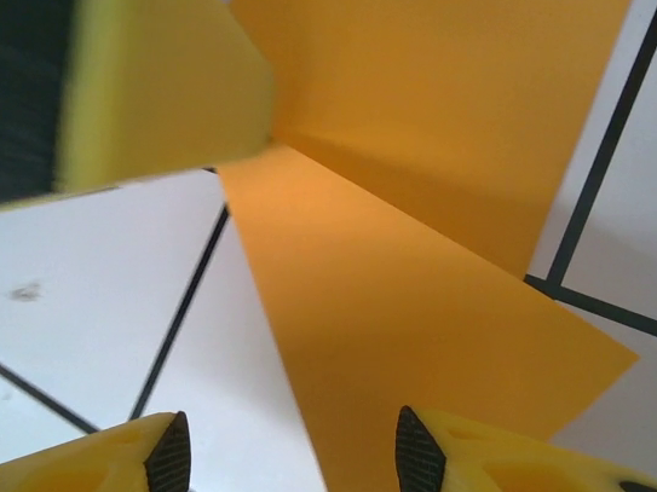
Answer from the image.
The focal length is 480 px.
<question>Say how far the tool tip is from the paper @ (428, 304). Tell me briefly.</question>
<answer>roughly 61 mm</answer>
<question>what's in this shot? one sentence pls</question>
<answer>Flat, angular orange material that looks like folded or overlapping paper lies on white tiles with dark grout, with yellow gripper fingers at the bottom edge and a blurry yellow and black part at top left.</answer>
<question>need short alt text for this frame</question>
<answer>Orange sheet material on white tiled floor</answer>
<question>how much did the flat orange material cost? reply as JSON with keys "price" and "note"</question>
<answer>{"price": null, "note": "can't tell the price from a photo"}</answer>
